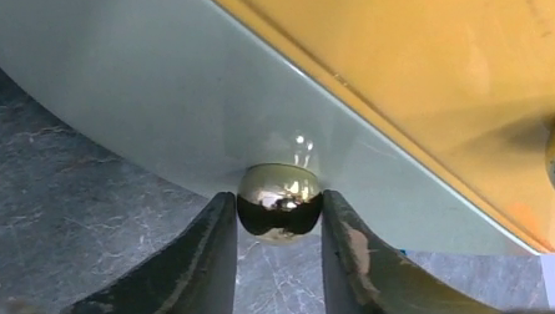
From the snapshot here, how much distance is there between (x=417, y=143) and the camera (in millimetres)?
115

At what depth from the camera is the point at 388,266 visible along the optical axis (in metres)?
0.09

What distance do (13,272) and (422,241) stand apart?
12.3cm

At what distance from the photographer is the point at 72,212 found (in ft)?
0.53

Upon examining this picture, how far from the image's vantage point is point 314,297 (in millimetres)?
244

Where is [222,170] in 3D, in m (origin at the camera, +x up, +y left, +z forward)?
(-0.003, 0.014, 0.142)

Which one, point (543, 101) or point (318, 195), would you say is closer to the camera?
point (543, 101)

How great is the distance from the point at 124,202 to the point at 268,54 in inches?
4.03

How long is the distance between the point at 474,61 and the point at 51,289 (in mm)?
127

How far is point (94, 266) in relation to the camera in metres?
0.16

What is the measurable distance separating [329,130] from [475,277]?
12.91 inches

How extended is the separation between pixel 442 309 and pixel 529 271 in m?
0.49

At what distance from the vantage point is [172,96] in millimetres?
109

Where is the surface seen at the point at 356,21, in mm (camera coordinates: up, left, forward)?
(21, -12, 81)

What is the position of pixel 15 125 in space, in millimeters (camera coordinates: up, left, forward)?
(9, 74, 151)

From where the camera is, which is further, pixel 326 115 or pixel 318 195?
pixel 318 195

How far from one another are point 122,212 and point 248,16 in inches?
4.30

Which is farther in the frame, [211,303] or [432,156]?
[432,156]

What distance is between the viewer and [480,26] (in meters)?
0.08

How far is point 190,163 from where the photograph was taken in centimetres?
14.2

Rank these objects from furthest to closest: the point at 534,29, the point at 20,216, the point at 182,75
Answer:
the point at 20,216, the point at 182,75, the point at 534,29

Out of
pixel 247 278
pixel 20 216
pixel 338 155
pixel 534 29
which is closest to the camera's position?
pixel 534 29

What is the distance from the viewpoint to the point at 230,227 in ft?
0.39
